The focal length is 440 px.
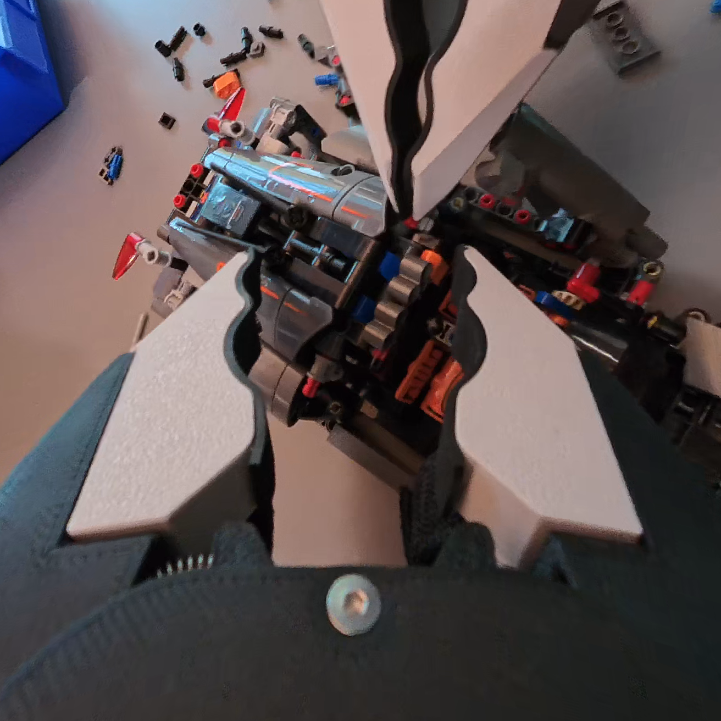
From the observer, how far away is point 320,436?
204 mm

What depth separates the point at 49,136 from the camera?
0.305 m

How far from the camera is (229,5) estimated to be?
0.253 metres

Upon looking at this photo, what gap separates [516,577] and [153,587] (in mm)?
42

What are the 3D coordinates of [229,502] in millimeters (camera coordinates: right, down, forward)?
(-20, 21, 73)

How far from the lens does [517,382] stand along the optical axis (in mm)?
85

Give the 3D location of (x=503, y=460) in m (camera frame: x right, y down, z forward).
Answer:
(0.022, 0.014, 0.072)

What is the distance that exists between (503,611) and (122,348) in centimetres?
25.4

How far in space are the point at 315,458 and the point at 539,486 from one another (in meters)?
0.145

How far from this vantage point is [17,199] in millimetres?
309

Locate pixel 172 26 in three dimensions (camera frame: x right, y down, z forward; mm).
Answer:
(-129, -230, 270)

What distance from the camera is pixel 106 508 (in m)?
0.066

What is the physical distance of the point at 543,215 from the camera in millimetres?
134

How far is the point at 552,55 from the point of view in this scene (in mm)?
82

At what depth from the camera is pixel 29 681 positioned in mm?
49
